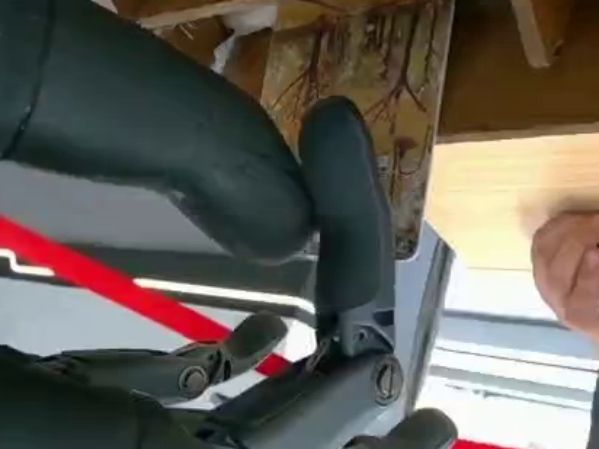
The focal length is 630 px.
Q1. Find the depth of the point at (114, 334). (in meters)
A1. Approximately 3.756 meters.

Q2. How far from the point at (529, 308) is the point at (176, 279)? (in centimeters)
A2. Approximately 197.1 centimeters.

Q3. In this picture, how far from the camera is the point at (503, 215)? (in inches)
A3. Approximately 19.3 inches.

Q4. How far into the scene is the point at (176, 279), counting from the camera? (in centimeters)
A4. Approximately 369.4 centimeters.

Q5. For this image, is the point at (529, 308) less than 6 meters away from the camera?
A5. Yes.

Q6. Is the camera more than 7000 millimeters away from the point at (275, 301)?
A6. No.

